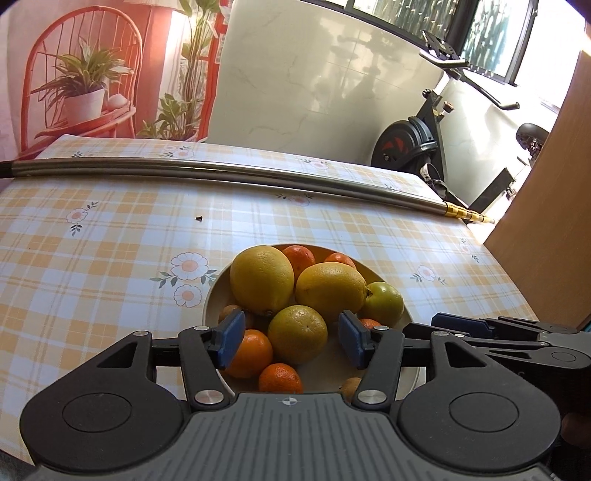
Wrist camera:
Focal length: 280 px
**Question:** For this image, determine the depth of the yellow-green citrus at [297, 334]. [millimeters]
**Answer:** 190 mm

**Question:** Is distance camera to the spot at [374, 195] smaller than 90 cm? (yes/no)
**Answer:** yes

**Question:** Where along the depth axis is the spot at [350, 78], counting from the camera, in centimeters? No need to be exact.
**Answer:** 129 cm

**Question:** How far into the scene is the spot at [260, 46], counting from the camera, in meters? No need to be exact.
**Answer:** 1.09 m

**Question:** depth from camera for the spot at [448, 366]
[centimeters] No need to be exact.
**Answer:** 7 cm

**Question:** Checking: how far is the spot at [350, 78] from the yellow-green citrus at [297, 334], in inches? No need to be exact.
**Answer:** 60 in

